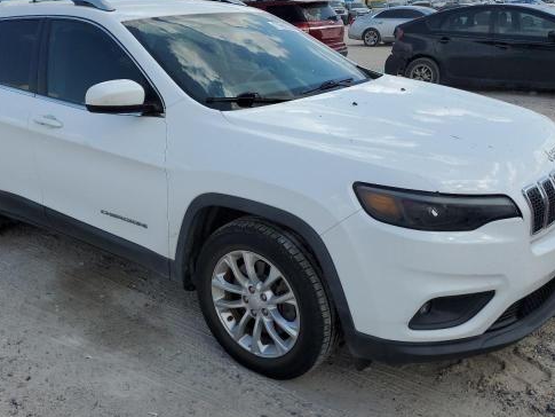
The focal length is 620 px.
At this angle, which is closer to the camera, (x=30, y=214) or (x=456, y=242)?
(x=456, y=242)

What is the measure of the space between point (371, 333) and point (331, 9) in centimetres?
1278

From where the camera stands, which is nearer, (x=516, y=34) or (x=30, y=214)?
(x=30, y=214)

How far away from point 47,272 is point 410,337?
109 inches

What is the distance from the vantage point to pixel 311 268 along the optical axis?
269 cm

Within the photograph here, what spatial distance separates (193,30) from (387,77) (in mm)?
1358

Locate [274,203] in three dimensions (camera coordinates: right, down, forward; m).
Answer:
(-0.02, -0.02, 2.69)

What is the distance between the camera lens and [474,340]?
258 centimetres

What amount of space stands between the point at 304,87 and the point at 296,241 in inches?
45.0

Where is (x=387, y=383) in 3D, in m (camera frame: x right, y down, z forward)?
(0.53, 0.85, 3.07)

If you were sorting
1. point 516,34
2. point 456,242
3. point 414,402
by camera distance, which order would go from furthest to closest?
point 516,34
point 414,402
point 456,242

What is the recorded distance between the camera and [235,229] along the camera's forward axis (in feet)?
9.48

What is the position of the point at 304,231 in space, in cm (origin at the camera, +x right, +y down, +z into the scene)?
(11, 10, 262)

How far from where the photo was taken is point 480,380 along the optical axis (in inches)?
120

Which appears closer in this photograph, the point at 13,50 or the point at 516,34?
the point at 13,50

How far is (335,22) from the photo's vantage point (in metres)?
14.2

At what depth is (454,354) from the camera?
2576mm

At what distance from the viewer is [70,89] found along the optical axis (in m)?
3.62

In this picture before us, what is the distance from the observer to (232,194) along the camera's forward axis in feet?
9.27

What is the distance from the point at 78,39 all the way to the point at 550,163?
2677mm

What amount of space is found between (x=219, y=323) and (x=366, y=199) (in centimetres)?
113

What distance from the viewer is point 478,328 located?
257 centimetres

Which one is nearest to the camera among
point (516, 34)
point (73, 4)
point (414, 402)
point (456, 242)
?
point (456, 242)
